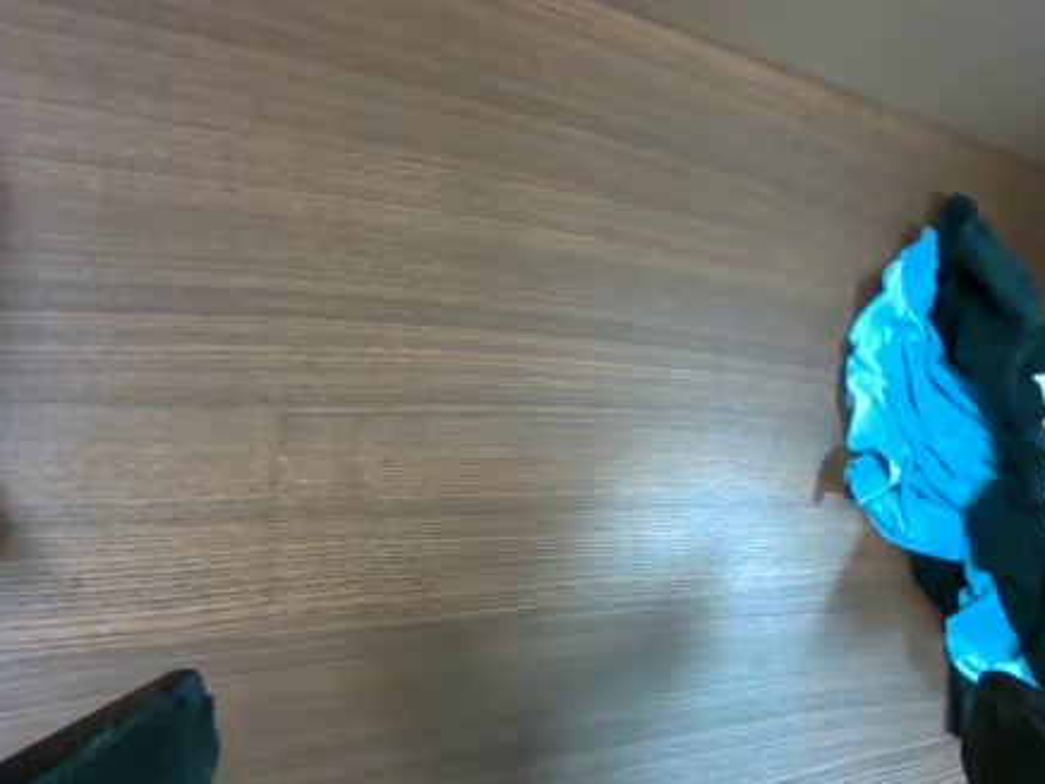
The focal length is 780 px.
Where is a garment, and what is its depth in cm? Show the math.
Location: (921, 466)
Endpoints: (919, 238), (919, 552)
Size in the image = 552 - 238 = 314 px
Actual size ≈ 24.8 cm
Distance = focal length * actual size / size in the image = 780 * 24.8 / 314 = 61.6 cm
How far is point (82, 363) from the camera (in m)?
0.329
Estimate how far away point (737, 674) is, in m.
0.482
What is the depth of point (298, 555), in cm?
36.2
